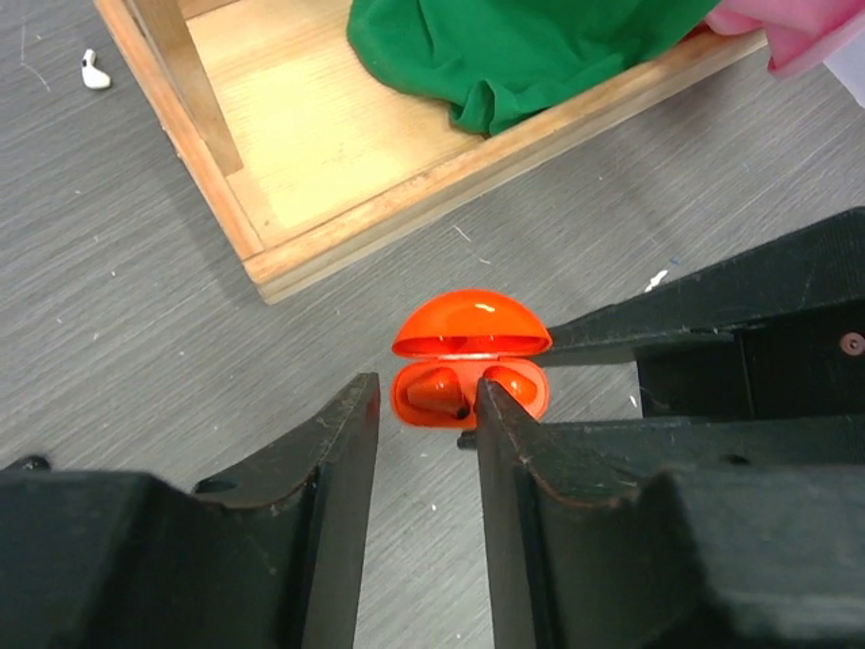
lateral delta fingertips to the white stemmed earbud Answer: Left: 23.2 centimetres.
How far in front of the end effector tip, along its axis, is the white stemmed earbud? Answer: Around 28.0 centimetres.
